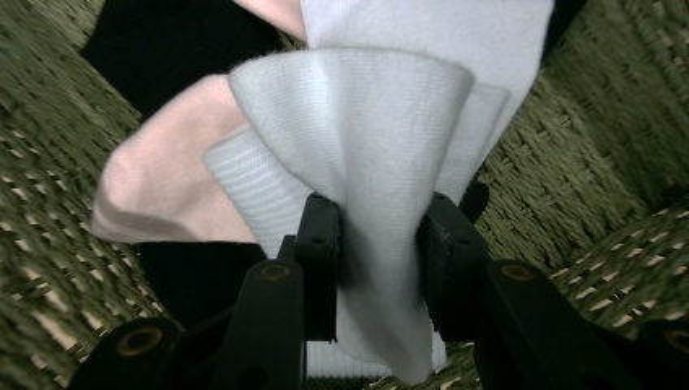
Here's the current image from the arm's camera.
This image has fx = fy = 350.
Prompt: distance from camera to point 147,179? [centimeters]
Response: 14.3

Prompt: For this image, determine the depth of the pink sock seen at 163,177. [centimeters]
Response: 14.5

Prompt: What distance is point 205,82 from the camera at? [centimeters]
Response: 13.2

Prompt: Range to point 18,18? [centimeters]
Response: 16.8

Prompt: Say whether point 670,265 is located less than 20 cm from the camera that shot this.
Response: yes

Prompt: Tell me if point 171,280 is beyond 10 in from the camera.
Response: no

